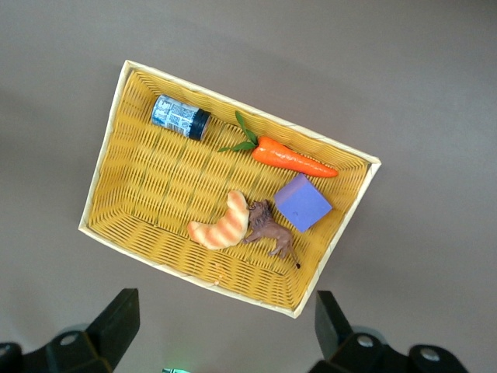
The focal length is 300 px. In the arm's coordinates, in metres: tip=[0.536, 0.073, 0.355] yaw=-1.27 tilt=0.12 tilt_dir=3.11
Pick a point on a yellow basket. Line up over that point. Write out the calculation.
Yellow basket: pixel (159, 179)
Going straight down, the gripper lands at: (250, 174)
Offset right in the picture ≈ -0.156 m
Offset up in the picture ≈ -0.007 m
Picture right, in the arm's axes = (cos(yaw), sin(yaw)) = (cos(-1.27), sin(-1.27)) = (0.296, -0.955)
Picture up, in the arm's axes = (-sin(yaw), cos(yaw)) = (0.955, 0.296)
Move = offset right × picture right + offset up × picture up = -0.156 × (0.296, -0.955) + (-0.007) × (0.955, 0.296) = (-0.053, 0.147) m
Target = tip + move = (0.536, 0.073) + (-0.053, 0.147) = (0.483, 0.220) m
Length of the move = √((-0.053)² + 0.147²) = 0.156 m
Lined up before the move (within 0.02 m)? 0.156 ≥ 0.02, so no
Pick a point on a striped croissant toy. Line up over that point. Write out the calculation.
Striped croissant toy: pixel (221, 235)
Going straight down, the gripper lands at: (250, 174)
Offset right in the picture ≈ -0.048 m
Offset up in the picture ≈ -0.094 m
Picture right, in the arm's axes = (cos(yaw), sin(yaw)) = (cos(-1.27), sin(-1.27)) = (0.296, -0.955)
Picture up, in the arm's axes = (-sin(yaw), cos(yaw)) = (0.955, 0.296)
Move = offset right × picture right + offset up × picture up = -0.048 × (0.296, -0.955) + (-0.094) × (0.955, 0.296) = (-0.104, 0.018) m
Target = tip + move = (0.536, 0.073) + (-0.104, 0.018) = (0.432, 0.091) m
Length of the move = √((-0.104)² + 0.018²) = 0.106 m
Lined up before the move (within 0.02 m)? 0.106 ≥ 0.02, so no
